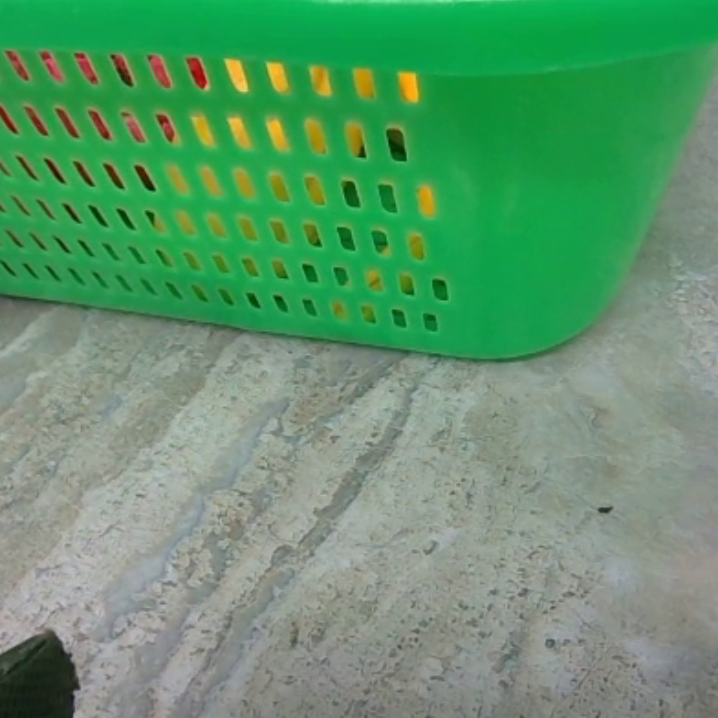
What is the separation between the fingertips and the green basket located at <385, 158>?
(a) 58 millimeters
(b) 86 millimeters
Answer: b
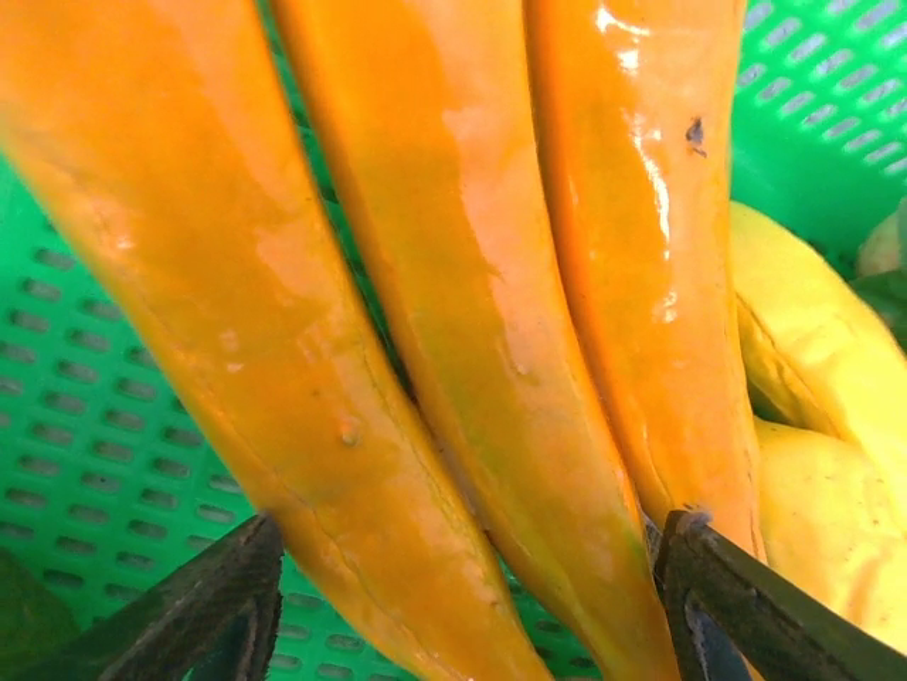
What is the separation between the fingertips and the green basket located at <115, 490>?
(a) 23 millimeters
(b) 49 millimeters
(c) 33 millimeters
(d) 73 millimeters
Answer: d
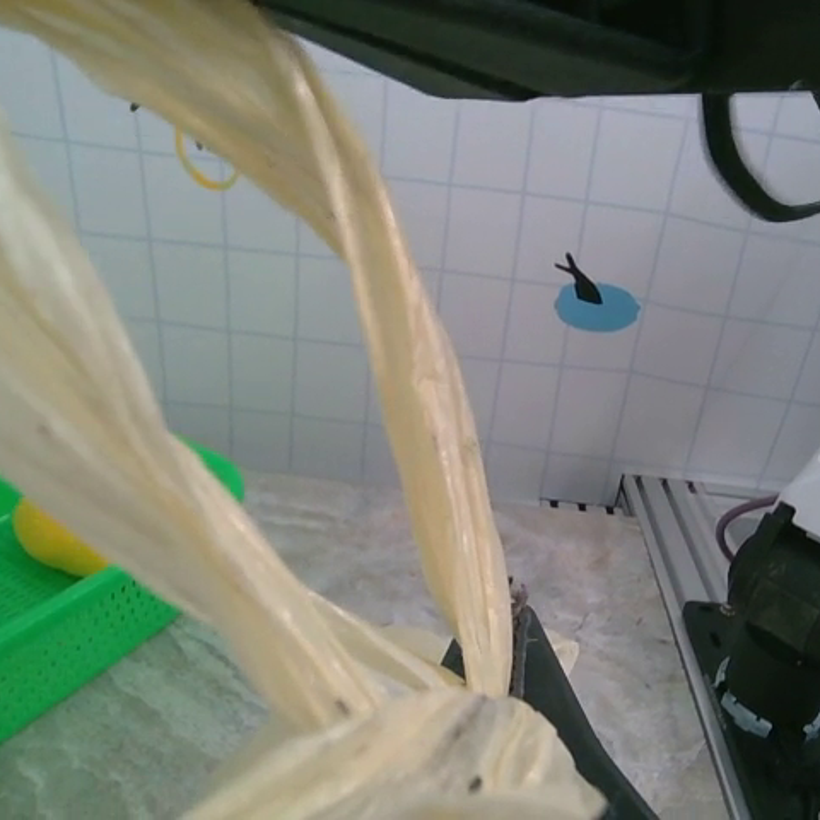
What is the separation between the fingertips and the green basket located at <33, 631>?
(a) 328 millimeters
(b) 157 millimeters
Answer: a
